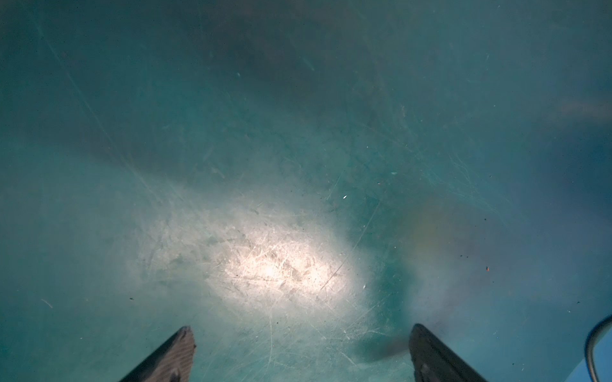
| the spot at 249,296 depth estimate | 17.8 centimeters |
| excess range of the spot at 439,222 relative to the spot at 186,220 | 6.7 centimeters |
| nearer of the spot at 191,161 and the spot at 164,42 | the spot at 164,42 |
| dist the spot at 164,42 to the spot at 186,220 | 9.6 centimeters |
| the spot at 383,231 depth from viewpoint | 19.5 centimeters |
